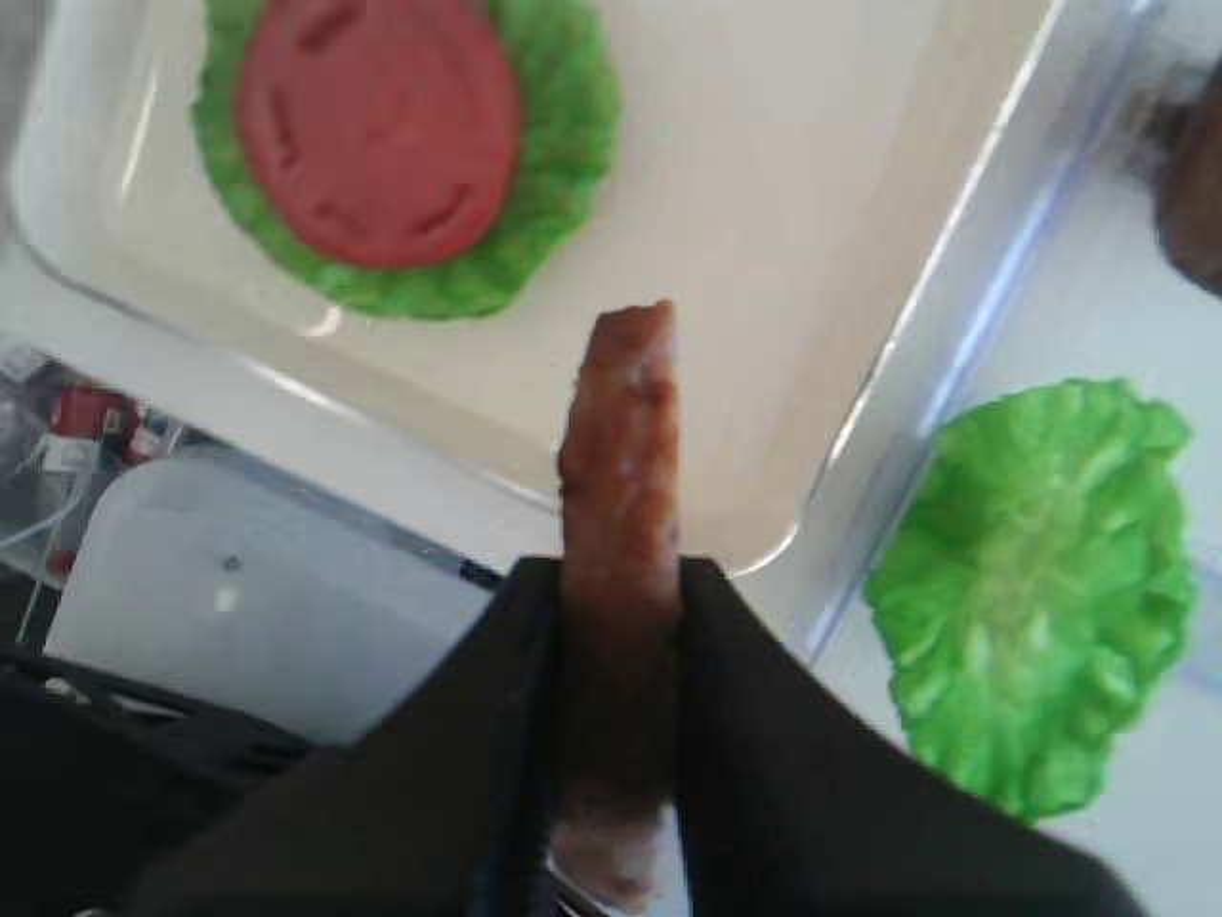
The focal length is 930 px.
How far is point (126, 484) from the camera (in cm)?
58.2
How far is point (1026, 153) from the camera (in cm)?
26.3
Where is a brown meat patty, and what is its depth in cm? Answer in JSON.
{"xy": [621, 461], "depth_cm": 10.4}
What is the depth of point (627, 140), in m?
0.276
